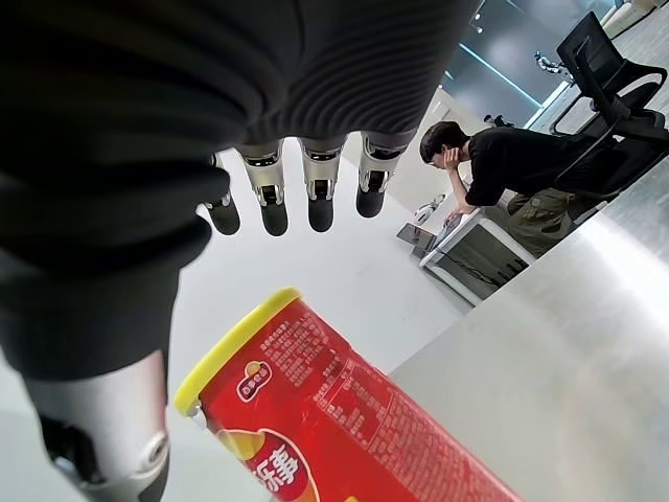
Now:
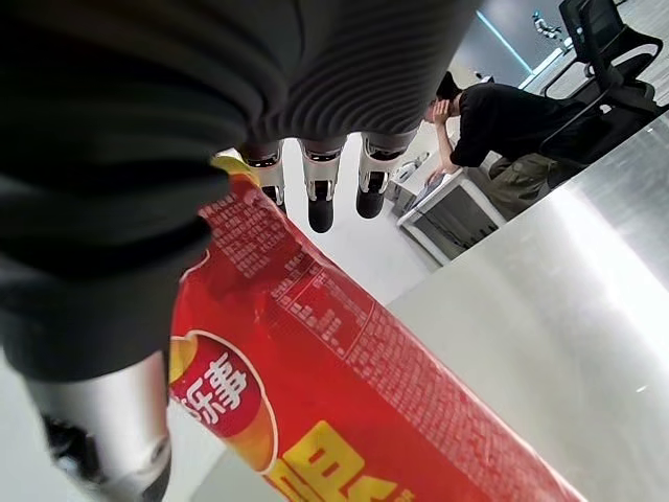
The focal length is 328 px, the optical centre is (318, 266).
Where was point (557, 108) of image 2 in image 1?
[566, 144]
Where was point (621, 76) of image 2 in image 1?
[627, 109]
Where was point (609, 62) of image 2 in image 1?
[614, 95]
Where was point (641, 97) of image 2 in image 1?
[651, 127]
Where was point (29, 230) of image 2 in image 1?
on the gripper
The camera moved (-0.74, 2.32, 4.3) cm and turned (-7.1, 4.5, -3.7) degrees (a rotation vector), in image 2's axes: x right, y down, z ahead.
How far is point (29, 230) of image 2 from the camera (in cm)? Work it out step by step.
Match in image 1: it moves with the camera, so can't triangulate
Depth by eye ≈ 4.5 cm
